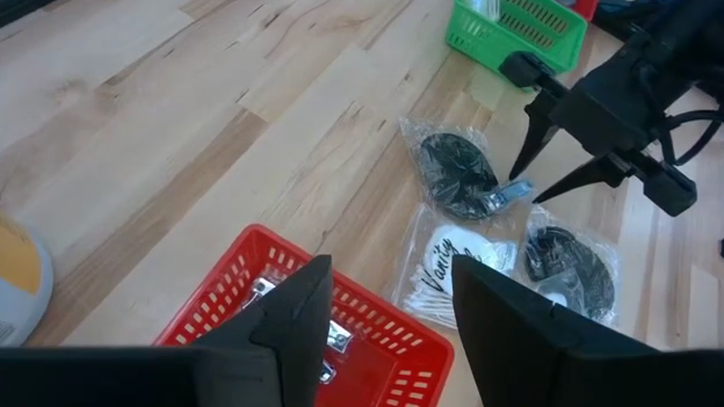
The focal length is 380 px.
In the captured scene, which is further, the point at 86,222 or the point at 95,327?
the point at 86,222

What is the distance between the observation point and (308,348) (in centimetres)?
7.3

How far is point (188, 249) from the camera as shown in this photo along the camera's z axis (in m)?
0.275

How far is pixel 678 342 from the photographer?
35.0 cm

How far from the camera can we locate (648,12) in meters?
0.537

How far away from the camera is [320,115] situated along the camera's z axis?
36.0cm

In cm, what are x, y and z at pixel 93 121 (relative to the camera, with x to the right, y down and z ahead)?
(-21.5, -6.6, 30.0)

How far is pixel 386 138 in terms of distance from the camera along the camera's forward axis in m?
0.368

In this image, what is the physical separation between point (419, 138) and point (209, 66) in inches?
8.34

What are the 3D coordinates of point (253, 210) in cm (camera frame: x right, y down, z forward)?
(-8.7, 0.6, 30.1)

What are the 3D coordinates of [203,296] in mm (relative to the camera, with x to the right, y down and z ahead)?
(-91, 53, 215)

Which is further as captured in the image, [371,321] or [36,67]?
[36,67]

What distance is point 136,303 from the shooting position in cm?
25.1

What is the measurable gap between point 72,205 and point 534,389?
1.029 feet

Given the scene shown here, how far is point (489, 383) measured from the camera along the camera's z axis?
8.2 cm

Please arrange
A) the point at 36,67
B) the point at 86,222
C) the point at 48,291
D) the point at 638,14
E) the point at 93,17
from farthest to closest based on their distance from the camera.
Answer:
the point at 638,14
the point at 93,17
the point at 36,67
the point at 86,222
the point at 48,291

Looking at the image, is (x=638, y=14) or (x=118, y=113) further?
(x=638, y=14)

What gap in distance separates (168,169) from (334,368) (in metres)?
0.199

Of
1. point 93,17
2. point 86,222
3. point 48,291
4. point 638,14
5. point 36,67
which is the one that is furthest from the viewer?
point 638,14

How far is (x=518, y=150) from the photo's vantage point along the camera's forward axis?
40.8 centimetres

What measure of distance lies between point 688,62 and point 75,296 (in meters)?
0.440

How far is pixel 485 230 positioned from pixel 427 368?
0.506 feet

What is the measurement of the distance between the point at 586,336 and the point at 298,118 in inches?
12.71
